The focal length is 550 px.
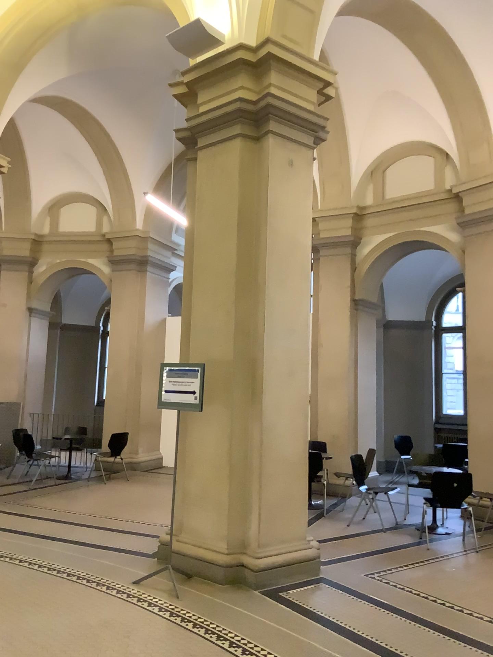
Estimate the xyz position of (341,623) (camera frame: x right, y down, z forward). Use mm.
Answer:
(647, 2045, 3770)

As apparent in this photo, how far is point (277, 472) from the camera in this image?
4.85 metres

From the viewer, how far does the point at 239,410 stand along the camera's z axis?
482 centimetres

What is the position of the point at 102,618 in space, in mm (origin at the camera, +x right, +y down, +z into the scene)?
(-986, 1988, 3730)

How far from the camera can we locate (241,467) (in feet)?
15.6

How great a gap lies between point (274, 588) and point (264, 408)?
1.44m

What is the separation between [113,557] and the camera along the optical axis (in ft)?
16.1

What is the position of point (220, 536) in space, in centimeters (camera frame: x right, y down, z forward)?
(-23, 180, 470)

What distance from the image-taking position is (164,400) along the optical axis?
4676 mm

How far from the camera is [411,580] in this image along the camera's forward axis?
463 centimetres

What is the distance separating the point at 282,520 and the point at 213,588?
2.75ft

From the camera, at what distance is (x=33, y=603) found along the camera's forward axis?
3934 mm

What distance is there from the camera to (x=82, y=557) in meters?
4.88

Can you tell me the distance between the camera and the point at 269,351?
4.89 metres
